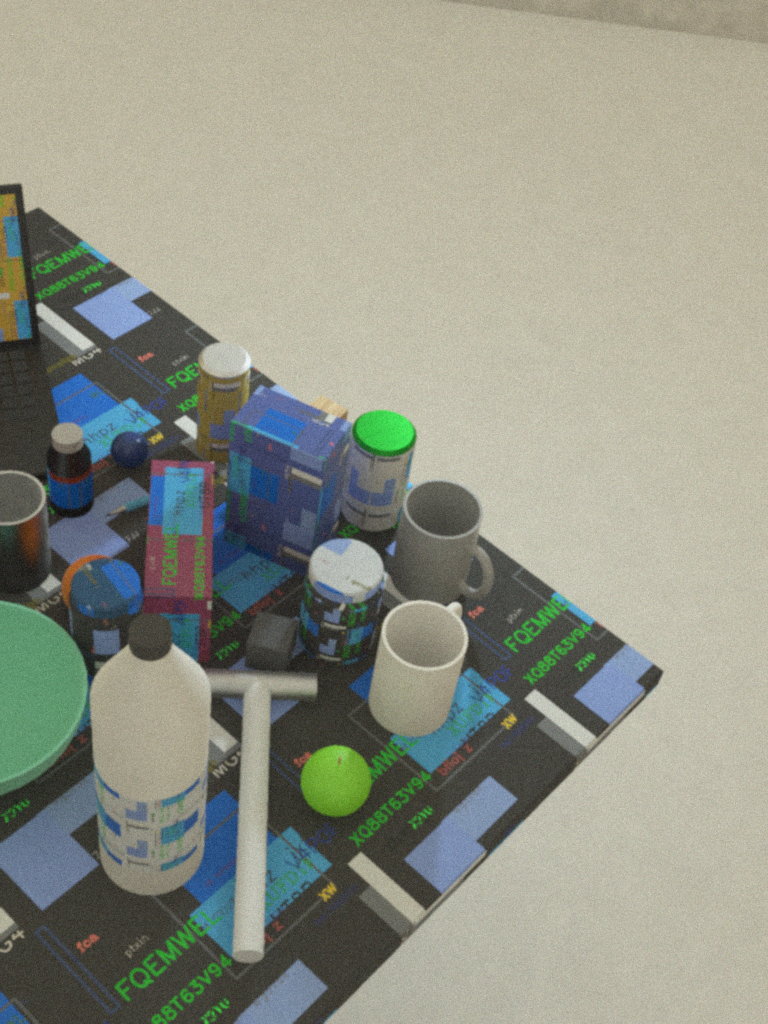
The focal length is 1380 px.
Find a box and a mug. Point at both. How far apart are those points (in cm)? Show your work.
Box: at (284, 478), depth ≈ 132.3 cm
Mug: at (436, 556), depth ≈ 134.8 cm
Offset across the image ≈ 16.4 cm
Depth offset = 134.8 − 132.3 = 2.5 cm
Distance = √(offset across the image² + depth offset²) = √(16.4² + 2.5²) = 16.6 cm
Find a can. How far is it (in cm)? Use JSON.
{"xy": [220, 397], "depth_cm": 142.5}
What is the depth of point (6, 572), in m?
1.328
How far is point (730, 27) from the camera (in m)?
3.771
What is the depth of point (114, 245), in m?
2.884
